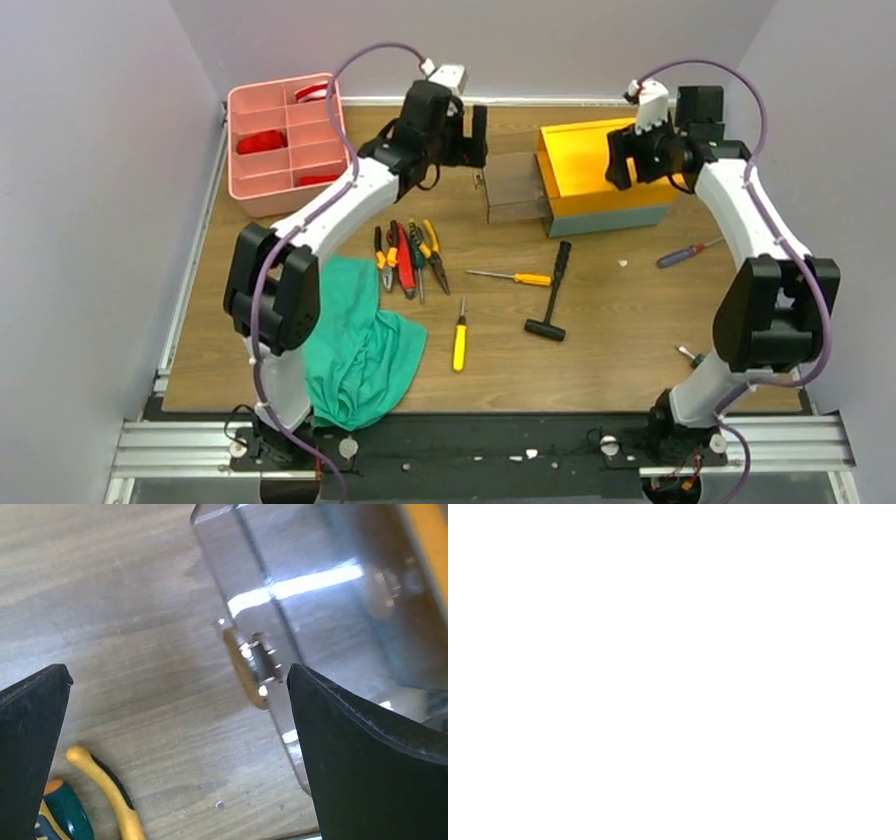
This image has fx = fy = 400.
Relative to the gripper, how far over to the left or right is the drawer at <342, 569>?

124 mm to the right.

